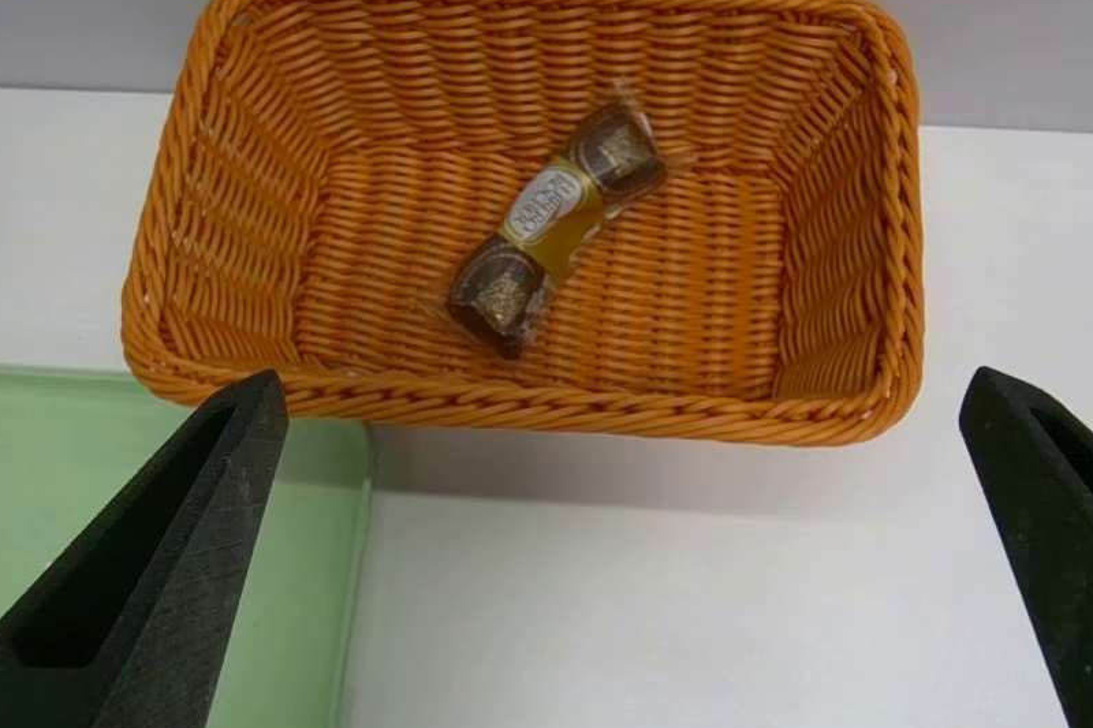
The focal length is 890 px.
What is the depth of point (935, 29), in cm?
38.4
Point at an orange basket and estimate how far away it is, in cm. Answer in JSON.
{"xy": [388, 90], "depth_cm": 41.2}
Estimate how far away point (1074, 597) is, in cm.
9.0
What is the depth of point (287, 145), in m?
0.408
